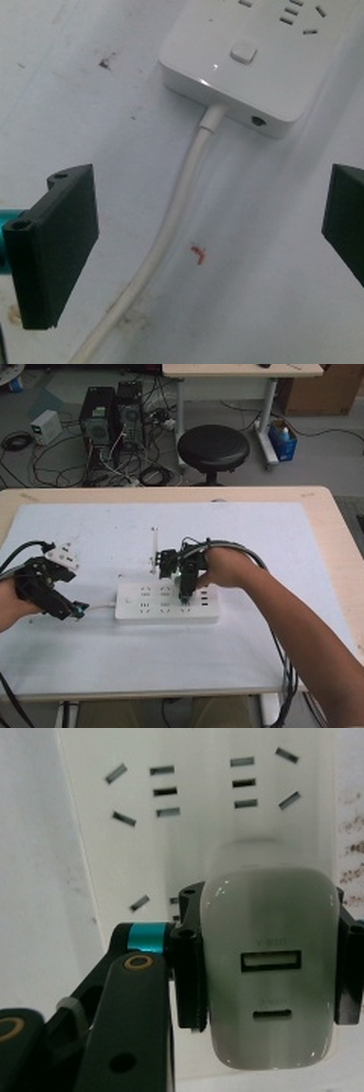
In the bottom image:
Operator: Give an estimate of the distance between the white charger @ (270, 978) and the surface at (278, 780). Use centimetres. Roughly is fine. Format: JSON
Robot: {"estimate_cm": 6}
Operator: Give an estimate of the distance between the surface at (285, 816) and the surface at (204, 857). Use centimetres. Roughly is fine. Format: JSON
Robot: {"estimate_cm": 3}
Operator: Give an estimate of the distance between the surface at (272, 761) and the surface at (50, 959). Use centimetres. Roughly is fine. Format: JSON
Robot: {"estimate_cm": 12}
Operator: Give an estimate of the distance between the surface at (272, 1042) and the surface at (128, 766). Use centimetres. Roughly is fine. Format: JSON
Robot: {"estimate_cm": 9}
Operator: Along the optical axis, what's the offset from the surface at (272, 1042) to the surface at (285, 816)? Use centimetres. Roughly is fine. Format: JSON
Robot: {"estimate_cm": 2}
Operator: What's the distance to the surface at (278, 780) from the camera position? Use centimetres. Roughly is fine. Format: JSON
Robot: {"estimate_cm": 10}
